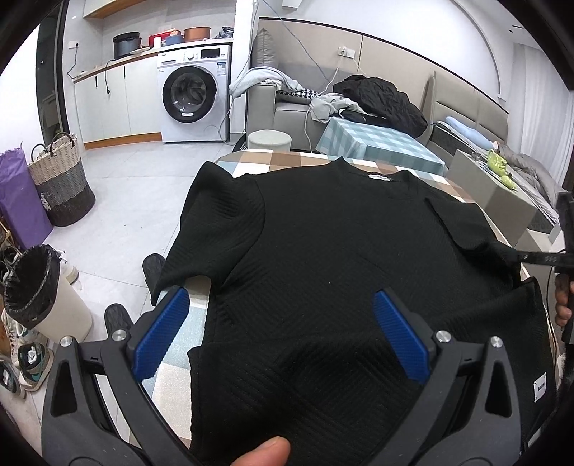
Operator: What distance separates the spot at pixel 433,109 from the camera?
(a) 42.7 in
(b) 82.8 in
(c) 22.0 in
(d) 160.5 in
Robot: (b)
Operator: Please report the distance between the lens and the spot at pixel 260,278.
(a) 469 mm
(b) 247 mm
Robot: (b)
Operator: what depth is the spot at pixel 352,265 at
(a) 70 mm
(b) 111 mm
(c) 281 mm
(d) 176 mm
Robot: (c)
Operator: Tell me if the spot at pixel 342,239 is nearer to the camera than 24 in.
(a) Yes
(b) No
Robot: (a)
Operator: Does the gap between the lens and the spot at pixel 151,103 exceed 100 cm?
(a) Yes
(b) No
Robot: (a)
